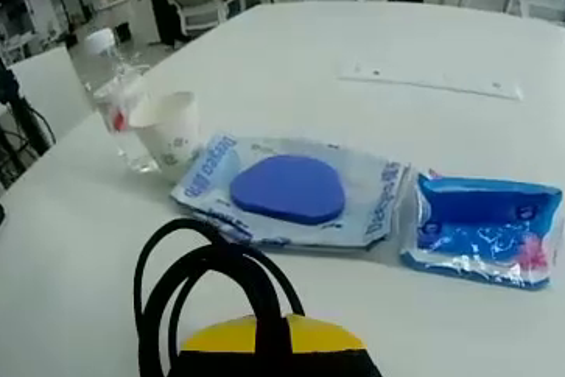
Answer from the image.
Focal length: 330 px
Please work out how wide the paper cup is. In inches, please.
Approx. 2.5 inches.

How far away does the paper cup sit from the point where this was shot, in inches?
Approx. 12.1 inches.

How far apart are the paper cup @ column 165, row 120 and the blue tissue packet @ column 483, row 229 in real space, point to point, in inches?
Approx. 12.0 inches.

